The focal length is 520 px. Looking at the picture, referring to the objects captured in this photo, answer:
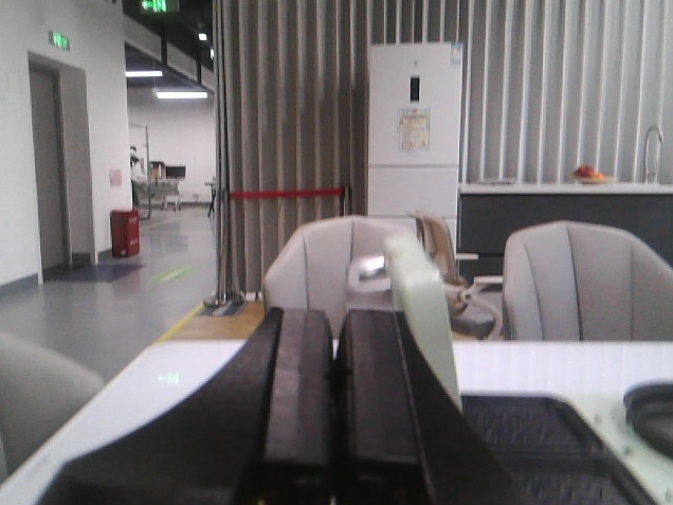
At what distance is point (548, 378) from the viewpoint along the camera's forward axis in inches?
30.83

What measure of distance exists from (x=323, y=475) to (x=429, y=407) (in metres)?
0.020

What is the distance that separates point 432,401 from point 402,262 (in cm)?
31.4

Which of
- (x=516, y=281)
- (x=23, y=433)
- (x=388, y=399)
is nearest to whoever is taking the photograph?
(x=388, y=399)

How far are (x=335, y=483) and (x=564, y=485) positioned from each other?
44.3 centimetres

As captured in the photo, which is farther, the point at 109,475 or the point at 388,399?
the point at 388,399

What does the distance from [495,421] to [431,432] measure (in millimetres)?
515

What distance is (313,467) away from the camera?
73 mm

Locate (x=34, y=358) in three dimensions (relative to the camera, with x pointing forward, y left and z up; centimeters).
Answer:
(72.5, 41.4, -14.4)

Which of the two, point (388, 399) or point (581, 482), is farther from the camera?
point (581, 482)

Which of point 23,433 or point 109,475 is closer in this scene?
point 109,475

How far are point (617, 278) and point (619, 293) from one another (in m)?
0.038

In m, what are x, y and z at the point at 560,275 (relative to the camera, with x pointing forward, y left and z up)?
(1.376, -0.589, -0.060)

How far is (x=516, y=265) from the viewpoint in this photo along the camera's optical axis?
132.6 cm

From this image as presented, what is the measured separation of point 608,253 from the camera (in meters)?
1.371

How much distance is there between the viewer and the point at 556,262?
4.532ft

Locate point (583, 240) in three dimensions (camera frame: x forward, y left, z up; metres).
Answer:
(1.398, -0.662, 0.032)

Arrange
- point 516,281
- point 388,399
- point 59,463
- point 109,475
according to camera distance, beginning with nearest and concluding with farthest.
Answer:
point 109,475, point 388,399, point 59,463, point 516,281

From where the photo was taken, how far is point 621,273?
1352 mm

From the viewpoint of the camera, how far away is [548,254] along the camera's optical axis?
1.380 metres

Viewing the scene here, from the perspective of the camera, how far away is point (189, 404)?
79 mm

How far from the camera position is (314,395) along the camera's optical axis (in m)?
0.087
